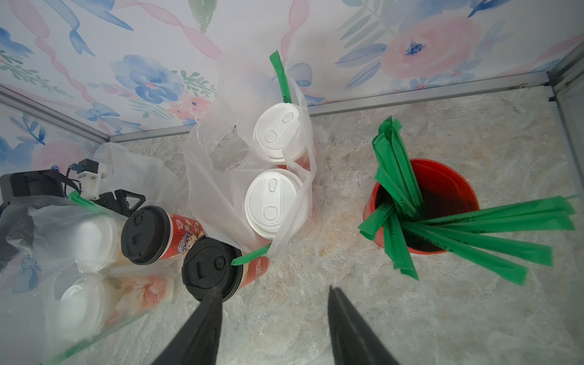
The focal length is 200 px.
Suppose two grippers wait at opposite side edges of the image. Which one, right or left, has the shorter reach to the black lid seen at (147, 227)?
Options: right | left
left
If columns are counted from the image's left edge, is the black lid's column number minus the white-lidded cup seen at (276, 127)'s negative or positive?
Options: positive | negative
negative
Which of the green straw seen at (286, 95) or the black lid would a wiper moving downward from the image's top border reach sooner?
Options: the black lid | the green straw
the green straw
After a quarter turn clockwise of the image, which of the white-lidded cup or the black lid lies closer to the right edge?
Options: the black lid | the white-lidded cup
the white-lidded cup
